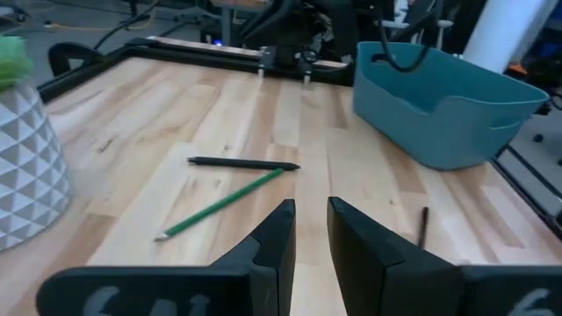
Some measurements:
(1) Does dragging the green pencil located at (191,220) leftward take it away from the middle of the image?
(A) yes
(B) no
Solution: A
(2) Sideways bump of the green pencil located at (191,220) with the gripper: leading edge is right or left, camera view?
(A) right
(B) left
Solution: B
